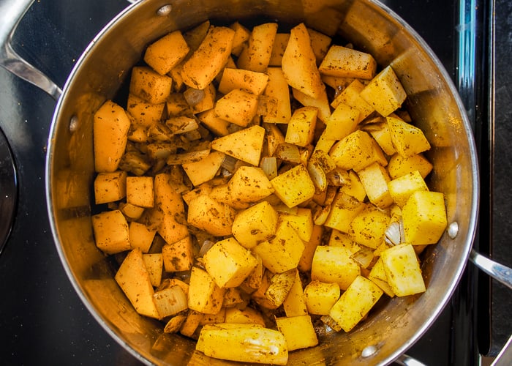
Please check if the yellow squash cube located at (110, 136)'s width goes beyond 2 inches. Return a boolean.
False

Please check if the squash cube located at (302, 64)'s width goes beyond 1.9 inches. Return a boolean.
False

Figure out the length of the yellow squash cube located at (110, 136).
1.6 inches.

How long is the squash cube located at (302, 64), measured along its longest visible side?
1.7 inches.

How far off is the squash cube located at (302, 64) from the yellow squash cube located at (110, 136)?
4.8 inches.

